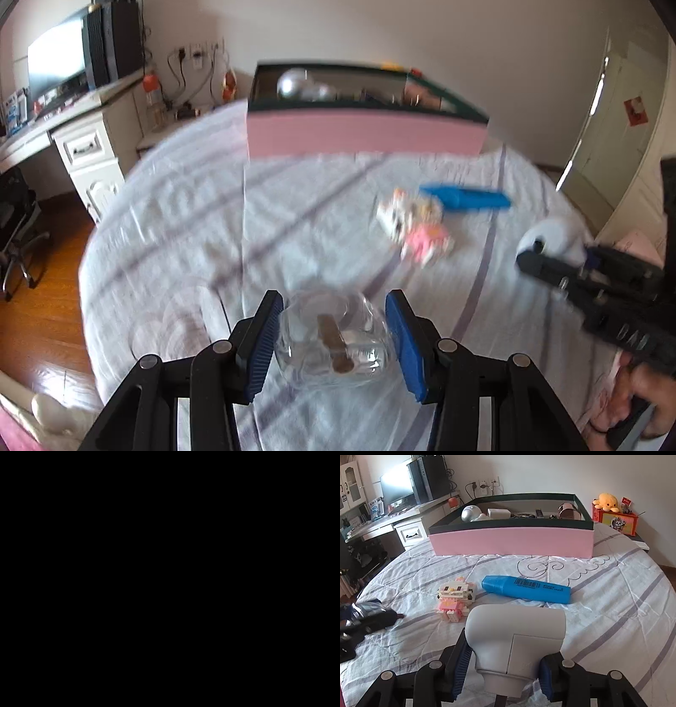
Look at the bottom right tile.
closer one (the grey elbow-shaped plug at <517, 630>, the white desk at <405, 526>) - the grey elbow-shaped plug
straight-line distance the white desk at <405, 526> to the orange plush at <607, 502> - 140.6 centimetres
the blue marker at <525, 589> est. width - 2.4 centimetres
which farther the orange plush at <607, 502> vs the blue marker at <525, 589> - the orange plush
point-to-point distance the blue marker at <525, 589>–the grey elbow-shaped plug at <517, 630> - 10.3 centimetres
